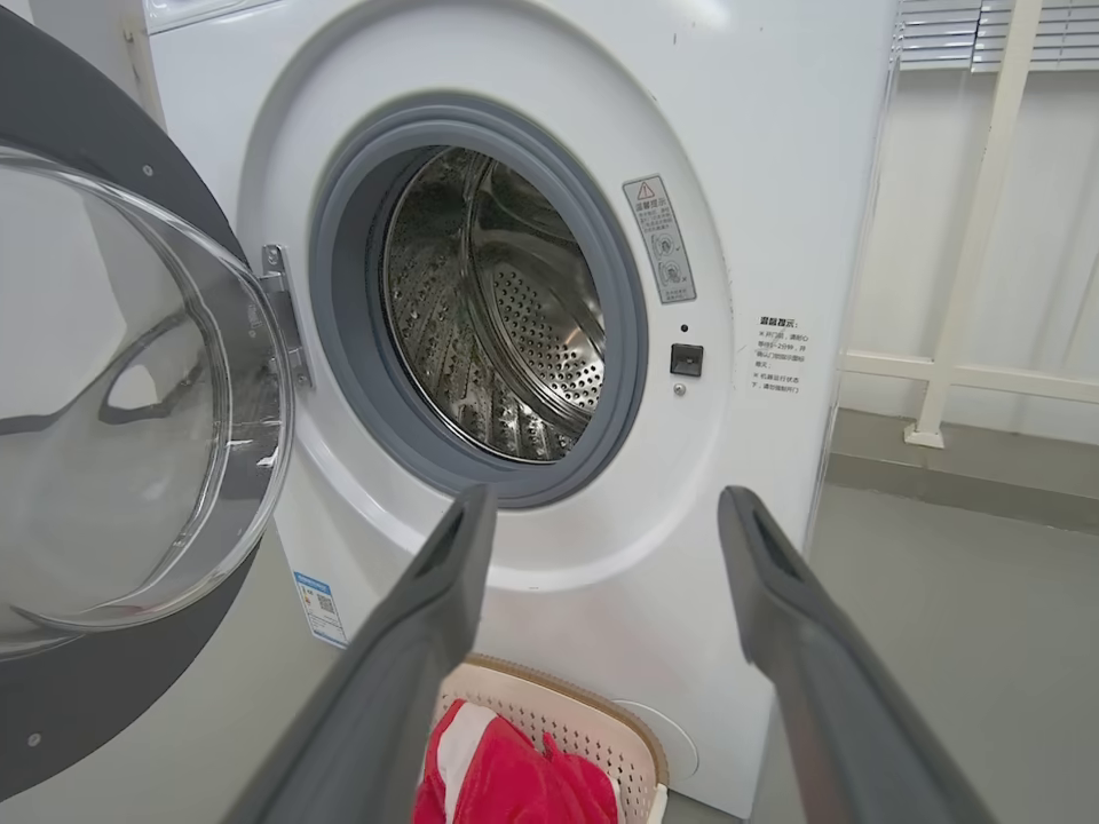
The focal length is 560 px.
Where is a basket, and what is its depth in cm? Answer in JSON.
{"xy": [540, 705], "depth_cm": 56.1}
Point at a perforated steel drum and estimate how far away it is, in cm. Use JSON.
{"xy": [495, 318], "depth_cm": 87.7}
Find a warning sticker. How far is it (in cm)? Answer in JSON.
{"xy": [648, 198], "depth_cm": 36.1}
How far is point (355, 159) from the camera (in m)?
0.444
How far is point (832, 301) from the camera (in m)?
0.322
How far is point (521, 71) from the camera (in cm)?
36.1
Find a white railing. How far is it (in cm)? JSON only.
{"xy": [938, 370], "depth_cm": 114.1}
